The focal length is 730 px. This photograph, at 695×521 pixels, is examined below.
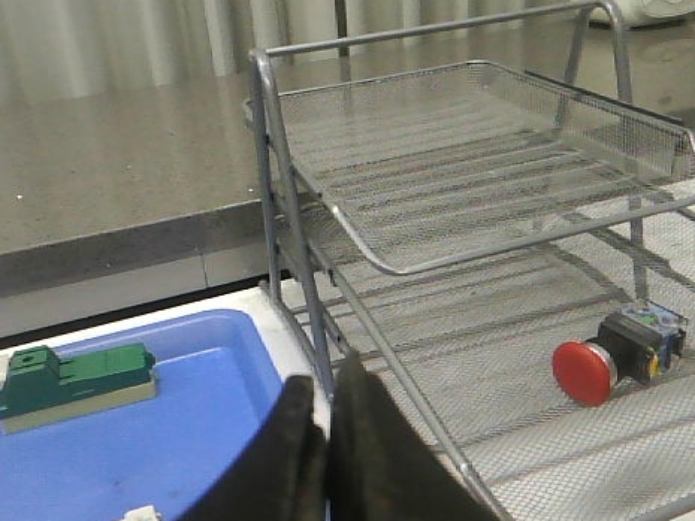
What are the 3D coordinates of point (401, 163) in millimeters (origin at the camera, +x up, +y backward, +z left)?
(80, -607, -44)

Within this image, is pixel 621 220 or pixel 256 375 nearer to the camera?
pixel 621 220

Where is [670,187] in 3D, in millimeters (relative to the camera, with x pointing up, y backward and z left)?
(50, -503, -218)

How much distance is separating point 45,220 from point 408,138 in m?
0.367

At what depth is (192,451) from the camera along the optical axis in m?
0.535

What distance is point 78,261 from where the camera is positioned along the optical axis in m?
0.688

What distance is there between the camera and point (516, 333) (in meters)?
0.634

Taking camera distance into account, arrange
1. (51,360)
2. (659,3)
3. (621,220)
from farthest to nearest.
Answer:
(659,3) > (51,360) > (621,220)

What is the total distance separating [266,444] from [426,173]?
1.637 ft

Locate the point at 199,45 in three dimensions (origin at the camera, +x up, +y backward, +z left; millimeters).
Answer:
(385, -1311, 265)

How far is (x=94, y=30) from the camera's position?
1.228 meters

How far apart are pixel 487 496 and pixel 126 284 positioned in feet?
1.482

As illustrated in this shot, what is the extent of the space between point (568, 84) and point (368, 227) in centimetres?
25.7

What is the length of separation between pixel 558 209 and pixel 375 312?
0.750 ft

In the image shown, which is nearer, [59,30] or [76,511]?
[76,511]

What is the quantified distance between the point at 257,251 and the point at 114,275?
143mm

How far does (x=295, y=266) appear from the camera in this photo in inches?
25.03

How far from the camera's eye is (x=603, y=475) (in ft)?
1.592

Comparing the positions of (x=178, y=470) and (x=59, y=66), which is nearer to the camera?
(x=178, y=470)

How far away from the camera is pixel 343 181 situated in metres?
0.584

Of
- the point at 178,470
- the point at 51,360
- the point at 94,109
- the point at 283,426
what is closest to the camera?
the point at 283,426

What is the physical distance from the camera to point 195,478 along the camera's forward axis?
0.511 metres

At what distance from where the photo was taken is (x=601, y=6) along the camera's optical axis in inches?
23.69
